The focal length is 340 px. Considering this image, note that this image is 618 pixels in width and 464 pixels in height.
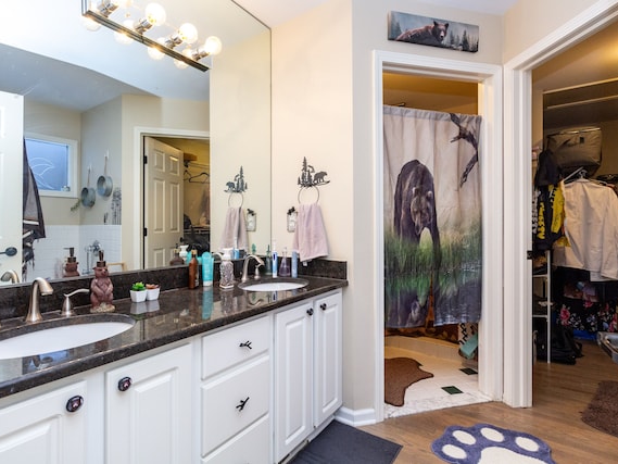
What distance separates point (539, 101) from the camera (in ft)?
9.86

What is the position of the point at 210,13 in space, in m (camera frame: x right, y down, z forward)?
(-0.61, -1.34, 2.06)

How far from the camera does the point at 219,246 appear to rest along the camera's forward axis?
2.13 metres

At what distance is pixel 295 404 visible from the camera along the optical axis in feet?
5.39

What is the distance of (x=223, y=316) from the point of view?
1250mm

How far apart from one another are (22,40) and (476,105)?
365 cm

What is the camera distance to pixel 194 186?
197 centimetres

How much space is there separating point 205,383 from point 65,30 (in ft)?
5.04

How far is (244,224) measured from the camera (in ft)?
7.68

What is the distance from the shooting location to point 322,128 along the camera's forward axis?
2.13 meters

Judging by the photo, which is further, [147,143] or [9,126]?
[147,143]

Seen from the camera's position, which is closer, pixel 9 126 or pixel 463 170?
pixel 9 126

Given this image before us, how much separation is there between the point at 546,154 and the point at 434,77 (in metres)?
1.32

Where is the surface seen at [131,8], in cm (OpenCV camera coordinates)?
(-88, -111, 164)

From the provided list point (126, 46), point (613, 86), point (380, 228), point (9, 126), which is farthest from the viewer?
point (613, 86)

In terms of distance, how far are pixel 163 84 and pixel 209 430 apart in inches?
66.6

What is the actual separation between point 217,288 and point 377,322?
0.97 meters

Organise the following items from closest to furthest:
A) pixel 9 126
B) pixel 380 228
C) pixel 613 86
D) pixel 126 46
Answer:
1. pixel 9 126
2. pixel 126 46
3. pixel 380 228
4. pixel 613 86

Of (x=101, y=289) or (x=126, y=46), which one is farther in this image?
(x=126, y=46)

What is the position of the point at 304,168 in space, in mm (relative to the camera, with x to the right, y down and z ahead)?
(-31, -412, 2215)

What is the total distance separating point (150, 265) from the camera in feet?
5.53

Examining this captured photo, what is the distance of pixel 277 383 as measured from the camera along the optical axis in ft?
5.01

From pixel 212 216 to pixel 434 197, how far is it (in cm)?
146
